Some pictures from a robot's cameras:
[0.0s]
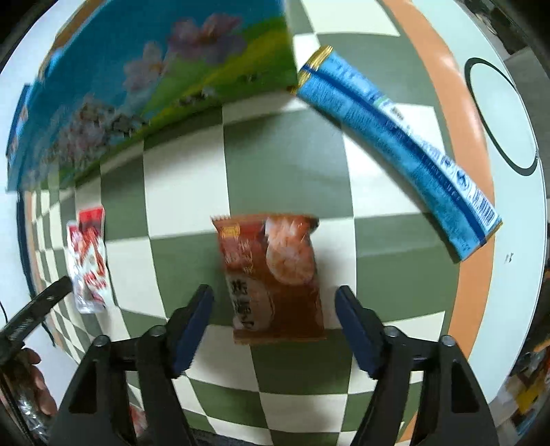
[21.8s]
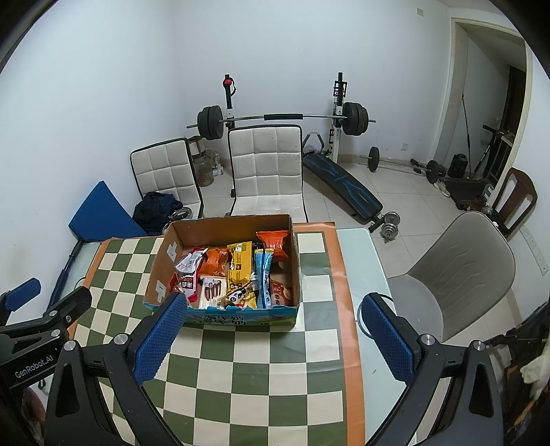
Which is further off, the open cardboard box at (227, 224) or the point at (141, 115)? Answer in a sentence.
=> Between the open cardboard box at (227, 224) and the point at (141, 115), the more distant from the lens is the point at (141, 115).
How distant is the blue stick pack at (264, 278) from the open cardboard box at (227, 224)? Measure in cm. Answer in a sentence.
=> The distance of the open cardboard box at (227, 224) from the blue stick pack at (264, 278) is about 18.9 cm.
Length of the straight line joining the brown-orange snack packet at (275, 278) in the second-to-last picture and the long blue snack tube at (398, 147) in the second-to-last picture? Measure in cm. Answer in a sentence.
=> Measured point to point, the brown-orange snack packet at (275, 278) in the second-to-last picture and the long blue snack tube at (398, 147) in the second-to-last picture are 10.8 cm apart.
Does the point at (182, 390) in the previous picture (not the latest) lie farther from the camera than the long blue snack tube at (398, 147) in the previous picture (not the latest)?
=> Yes
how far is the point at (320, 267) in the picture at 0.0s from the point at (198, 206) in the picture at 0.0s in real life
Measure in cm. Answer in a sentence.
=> The real-world distance between the point at (198, 206) in the picture at 0.0s and the point at (320, 267) in the picture at 0.0s is approximately 9.2 cm.
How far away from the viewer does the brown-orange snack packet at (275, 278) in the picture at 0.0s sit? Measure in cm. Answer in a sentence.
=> The camera is separated from the brown-orange snack packet at (275, 278) in the picture at 0.0s by 12.7 cm.
